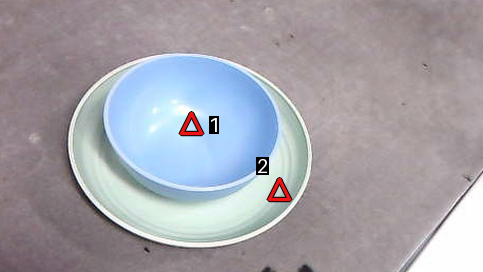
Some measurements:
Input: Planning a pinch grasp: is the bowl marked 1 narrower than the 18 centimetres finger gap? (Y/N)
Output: Y
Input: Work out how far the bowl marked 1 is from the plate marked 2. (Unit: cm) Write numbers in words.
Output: Ten centimetres
